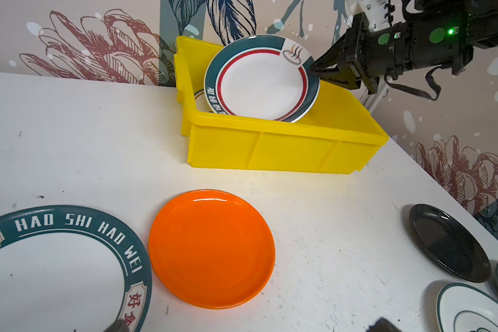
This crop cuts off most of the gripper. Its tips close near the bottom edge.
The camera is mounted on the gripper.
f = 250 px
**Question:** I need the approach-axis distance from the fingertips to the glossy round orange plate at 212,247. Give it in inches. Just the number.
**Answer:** 7.0

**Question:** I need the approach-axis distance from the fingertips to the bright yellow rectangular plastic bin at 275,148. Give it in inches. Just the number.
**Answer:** 12.7

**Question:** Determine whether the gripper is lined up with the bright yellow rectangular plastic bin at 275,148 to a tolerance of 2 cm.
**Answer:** no

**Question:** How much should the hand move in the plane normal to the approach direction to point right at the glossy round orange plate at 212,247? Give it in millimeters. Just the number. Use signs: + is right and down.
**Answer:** (-45, 107)

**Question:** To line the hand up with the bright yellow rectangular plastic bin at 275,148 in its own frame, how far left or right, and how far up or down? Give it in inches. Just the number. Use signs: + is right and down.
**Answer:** (1.7, 1.4)

